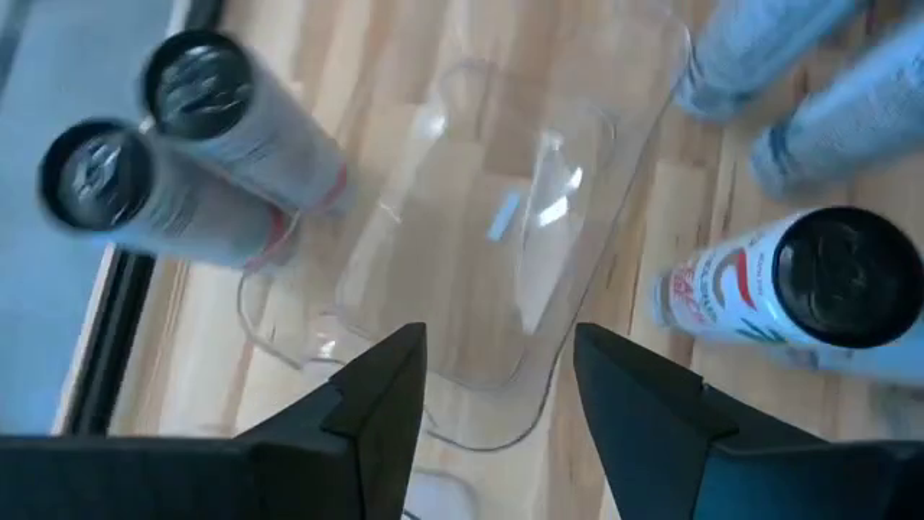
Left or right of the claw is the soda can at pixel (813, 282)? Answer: Right
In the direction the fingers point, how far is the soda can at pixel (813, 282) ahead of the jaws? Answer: ~0.07 m
